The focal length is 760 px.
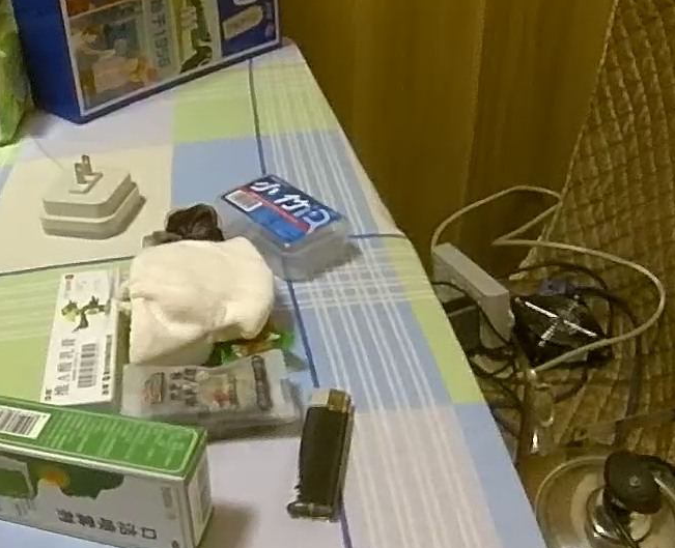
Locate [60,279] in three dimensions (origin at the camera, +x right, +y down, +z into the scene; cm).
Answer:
(-19.0, 0.1, 51.5)

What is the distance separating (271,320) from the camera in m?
0.48

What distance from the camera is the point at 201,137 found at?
69.4cm

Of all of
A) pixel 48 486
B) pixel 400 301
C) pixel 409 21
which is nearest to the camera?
pixel 48 486

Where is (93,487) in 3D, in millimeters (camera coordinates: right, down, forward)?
(-104, 91, 313)

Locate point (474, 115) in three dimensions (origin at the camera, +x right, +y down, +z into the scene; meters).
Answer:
(0.194, -0.224, 1.064)

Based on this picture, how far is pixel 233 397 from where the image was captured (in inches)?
15.43

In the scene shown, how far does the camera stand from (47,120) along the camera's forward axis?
0.73 metres

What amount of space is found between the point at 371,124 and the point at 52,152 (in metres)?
0.48

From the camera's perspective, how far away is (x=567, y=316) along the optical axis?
3.227ft

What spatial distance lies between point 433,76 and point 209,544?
2.637 feet

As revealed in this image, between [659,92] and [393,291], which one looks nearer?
[393,291]

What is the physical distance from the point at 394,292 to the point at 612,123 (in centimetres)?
57.5

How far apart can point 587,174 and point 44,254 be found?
0.73 m

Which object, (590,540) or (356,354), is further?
(590,540)

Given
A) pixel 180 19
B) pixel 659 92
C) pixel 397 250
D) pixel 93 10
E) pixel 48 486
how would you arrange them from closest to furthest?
1. pixel 48 486
2. pixel 397 250
3. pixel 93 10
4. pixel 180 19
5. pixel 659 92

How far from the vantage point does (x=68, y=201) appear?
1.797 ft

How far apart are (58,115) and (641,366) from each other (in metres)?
0.72

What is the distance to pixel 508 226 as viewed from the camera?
115.9cm

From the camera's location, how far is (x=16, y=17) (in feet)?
2.29

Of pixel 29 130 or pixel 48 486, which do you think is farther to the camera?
pixel 29 130

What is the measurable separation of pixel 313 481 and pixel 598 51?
0.89 meters

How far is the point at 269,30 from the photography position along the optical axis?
866mm
